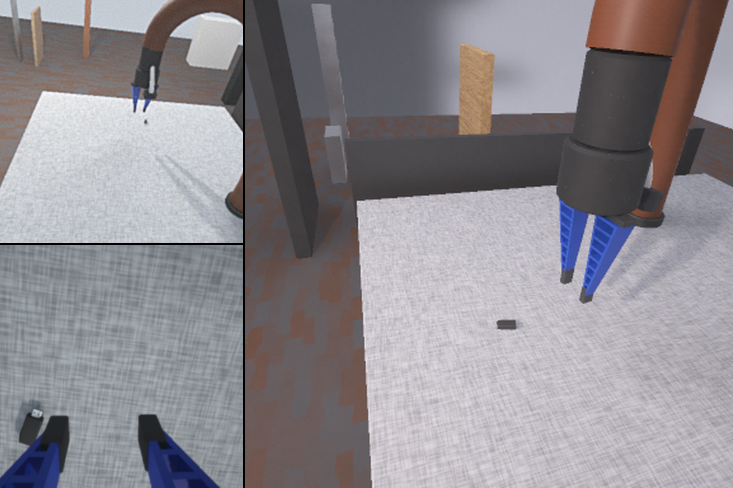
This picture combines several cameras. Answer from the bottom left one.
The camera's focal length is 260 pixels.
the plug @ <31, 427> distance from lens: 20.6 centimetres
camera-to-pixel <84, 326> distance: 19.3 centimetres
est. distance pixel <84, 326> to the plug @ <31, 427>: 9.3 centimetres
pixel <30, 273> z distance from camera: 17.9 centimetres
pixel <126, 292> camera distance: 18.8 centimetres
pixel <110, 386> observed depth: 20.9 centimetres
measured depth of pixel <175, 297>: 19.2 centimetres
